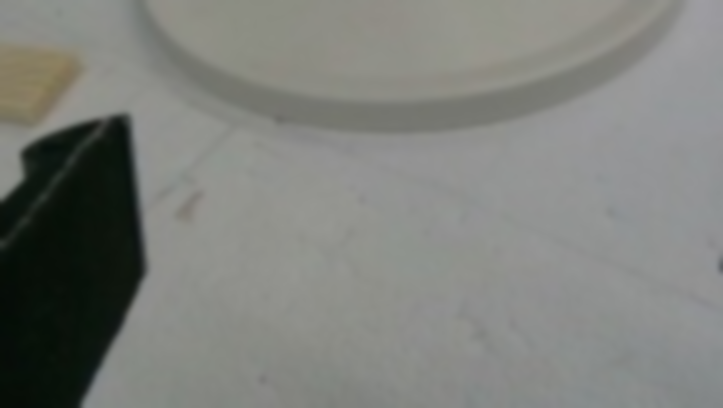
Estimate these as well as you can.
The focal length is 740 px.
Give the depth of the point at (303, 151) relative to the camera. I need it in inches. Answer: 8.3 inches
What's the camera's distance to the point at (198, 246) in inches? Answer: 7.6 inches
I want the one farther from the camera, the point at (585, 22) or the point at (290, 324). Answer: The point at (585, 22)
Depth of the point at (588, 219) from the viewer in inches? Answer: 7.3 inches
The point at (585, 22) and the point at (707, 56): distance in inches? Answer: 1.6 inches
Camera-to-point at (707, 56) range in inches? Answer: 8.8 inches
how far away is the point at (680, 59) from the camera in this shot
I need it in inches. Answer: 8.8 inches
